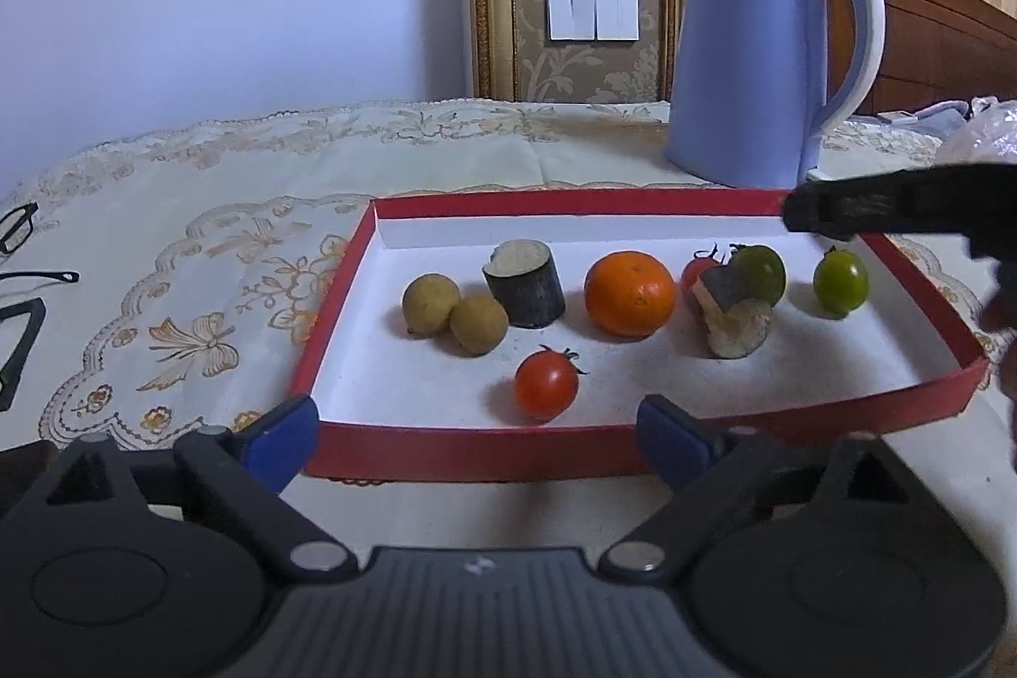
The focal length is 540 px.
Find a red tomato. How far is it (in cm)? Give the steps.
Pixel: (544, 378)
Opposite edges: (514, 379), (578, 389)
Apparent size = √((578 - 514)² + (389 - 379)²) = 65 px
Real size ≈ 2.5 cm
Distance from the camera = focal length · real size / apparent size = 540 · 2.5 / 65 = 20.8 cm
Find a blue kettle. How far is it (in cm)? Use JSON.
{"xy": [750, 105], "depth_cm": 39.1}
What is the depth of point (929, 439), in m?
0.175
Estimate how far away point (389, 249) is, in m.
0.342
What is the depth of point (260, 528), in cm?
6.5
